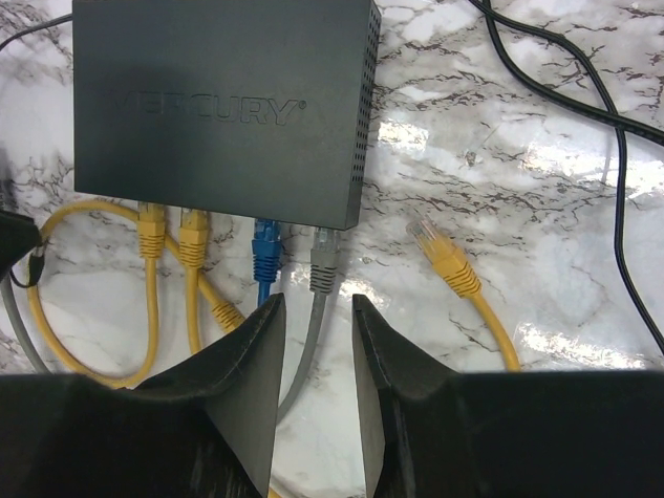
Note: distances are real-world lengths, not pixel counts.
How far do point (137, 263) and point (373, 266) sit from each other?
0.149 meters

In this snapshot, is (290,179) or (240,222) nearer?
(290,179)

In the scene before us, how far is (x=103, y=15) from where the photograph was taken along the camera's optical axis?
206 mm

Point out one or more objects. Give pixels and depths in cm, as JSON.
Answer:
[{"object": "loose yellow plug", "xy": [442, 250], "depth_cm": 17.8}, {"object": "switch", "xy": [221, 101], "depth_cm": 19.4}]

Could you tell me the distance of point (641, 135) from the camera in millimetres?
158

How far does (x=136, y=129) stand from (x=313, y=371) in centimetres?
15.9

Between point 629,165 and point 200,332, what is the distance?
236mm

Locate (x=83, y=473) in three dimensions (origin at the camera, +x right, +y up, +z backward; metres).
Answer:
(-0.022, -0.020, -0.037)

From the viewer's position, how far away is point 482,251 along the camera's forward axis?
0.636 ft

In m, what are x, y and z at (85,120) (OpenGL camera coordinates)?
(-0.131, 0.069, -0.218)

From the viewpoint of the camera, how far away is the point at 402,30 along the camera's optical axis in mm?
189

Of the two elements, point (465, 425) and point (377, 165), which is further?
point (377, 165)

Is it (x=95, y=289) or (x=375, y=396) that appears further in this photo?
(x=95, y=289)

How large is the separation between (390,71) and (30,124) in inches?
9.17

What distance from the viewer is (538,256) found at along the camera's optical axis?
186mm

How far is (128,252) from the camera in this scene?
257 millimetres

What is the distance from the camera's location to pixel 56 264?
0.908 ft

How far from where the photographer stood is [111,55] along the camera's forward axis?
0.208 metres
